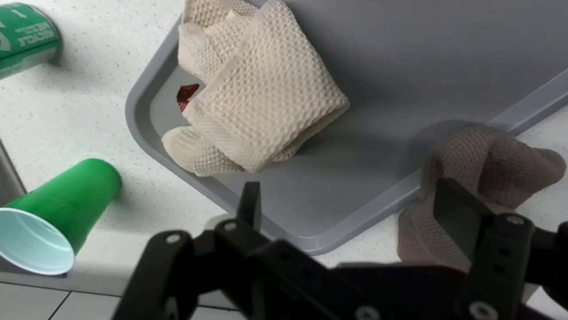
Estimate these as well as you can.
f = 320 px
Measure how far the point at (71, 286) and the point at (21, 265) are from each other. Use centimetres. Return JSON.
=> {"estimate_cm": 25.7}
Would you say the point at (387, 113) or the point at (26, 295) is farther from the camera? Return JSON.
=> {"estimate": "point at (26, 295)"}
the point at (482, 54) or the point at (21, 265) nearer to camera
Return JSON.
=> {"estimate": "point at (482, 54)"}
The point at (282, 83) closer than the point at (71, 286)? Return JSON.
=> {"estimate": true}
Find the distance between the point at (61, 45) and the camera. Use centimetres. Return JSON.
=> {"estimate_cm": 33.5}
What's the straight distance from the point at (482, 54) over to the point at (387, 113) in centimetres? Return JSON.
=> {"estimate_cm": 9.6}
Tell me the distance between the point at (282, 83) and the point at (61, 45). Use centimetres. Return JSON.
=> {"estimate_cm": 24.7}
